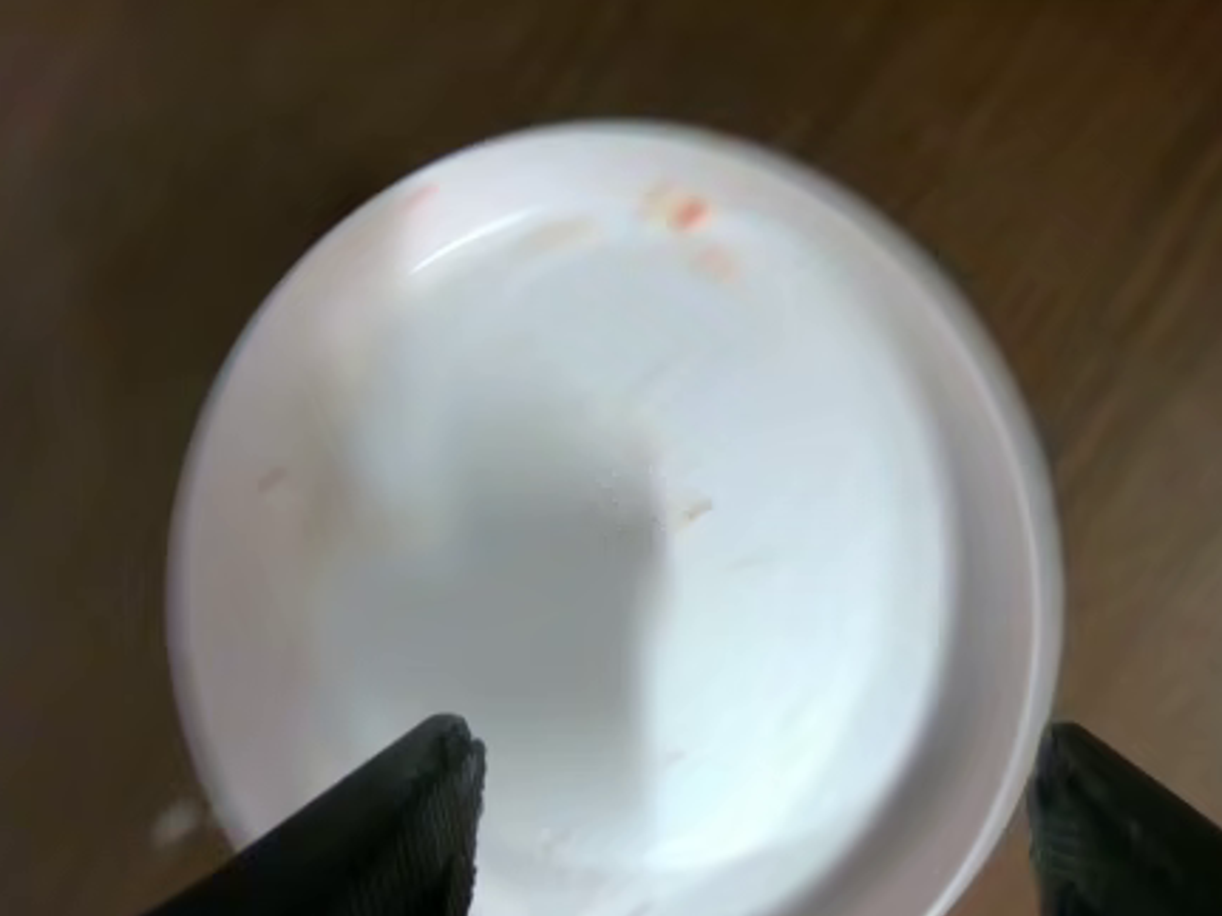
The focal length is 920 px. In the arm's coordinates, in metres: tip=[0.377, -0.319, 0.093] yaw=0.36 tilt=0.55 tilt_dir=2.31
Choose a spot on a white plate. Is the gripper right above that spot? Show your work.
White plate: pixel (616, 492)
Going straight down, the gripper lands at: (851, 636)
Error right in the image: about -0.050 m
Error up in the image: about 0.029 m
Image right, in the arm's axes = (cos(yaw), sin(yaw)) = (cos(0.36), sin(0.36)) = (0.936, 0.352)
Image up, in the arm's axes = (-sin(yaw), cos(yaw)) = (-0.352, 0.936)
Move = error right * image right + error up * image up = -0.050 * (0.936, 0.352) + 0.029 * (-0.352, 0.936) = (-0.057, 0.010) m
Goal = tip + move = (0.377, -0.319) + (-0.057, 0.010) = (0.320, -0.309) m
Length of the move = sqrt((-0.057)^2 + 0.010^2) = 0.058 m
Lined up (within 0.02 m)? 0.058 >= 0.02, so no
